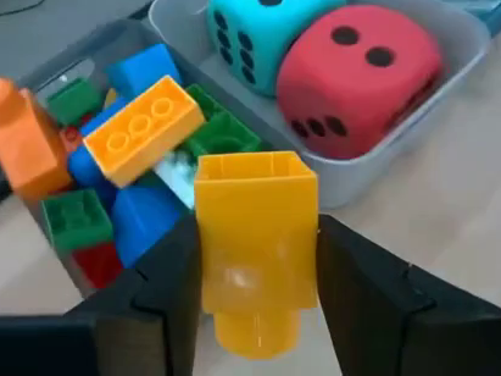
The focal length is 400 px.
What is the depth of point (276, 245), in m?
0.100
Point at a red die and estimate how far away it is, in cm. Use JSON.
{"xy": [361, 66], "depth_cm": 23.1}
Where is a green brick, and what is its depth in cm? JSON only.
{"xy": [79, 225], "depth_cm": 22.2}
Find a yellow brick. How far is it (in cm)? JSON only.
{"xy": [128, 144], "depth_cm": 22.2}
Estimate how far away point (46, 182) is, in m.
0.246
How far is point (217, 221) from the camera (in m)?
0.101
